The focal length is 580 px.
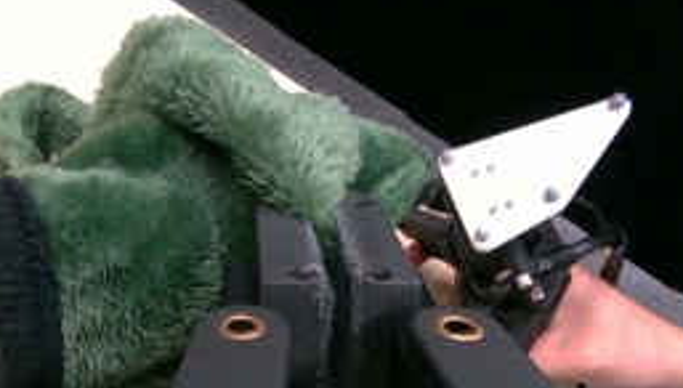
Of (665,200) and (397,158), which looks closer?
(397,158)

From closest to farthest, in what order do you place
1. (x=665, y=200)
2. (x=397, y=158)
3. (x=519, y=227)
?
1. (x=397, y=158)
2. (x=519, y=227)
3. (x=665, y=200)

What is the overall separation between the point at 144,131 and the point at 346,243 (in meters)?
0.041

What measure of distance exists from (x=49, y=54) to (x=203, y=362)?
37.2 cm

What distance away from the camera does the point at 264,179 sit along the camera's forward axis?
9.8 centimetres

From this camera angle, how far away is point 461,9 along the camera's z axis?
1057mm

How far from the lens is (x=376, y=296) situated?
0.081 meters

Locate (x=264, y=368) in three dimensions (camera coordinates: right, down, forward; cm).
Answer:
(-0.9, 1.9, 6.3)

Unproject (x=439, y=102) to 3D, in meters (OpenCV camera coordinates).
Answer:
(0.189, -0.181, 1.176)

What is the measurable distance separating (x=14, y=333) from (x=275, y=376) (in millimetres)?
43

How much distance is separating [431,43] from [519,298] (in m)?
0.903

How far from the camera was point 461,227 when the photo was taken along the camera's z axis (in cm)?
28.0

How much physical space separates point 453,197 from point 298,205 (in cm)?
17.9

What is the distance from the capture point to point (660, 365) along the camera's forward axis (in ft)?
1.095

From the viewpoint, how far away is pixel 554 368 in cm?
31.6

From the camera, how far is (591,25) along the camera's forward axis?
3.198 feet

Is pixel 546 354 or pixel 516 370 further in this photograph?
pixel 546 354

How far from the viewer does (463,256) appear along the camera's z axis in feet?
0.990

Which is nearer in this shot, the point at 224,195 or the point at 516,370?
the point at 516,370

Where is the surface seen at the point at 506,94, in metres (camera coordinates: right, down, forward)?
(0.294, -0.181, 1.100)

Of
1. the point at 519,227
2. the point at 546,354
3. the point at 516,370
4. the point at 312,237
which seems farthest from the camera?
the point at 546,354

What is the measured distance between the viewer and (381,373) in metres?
0.083

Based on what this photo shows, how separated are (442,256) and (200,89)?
0.924ft
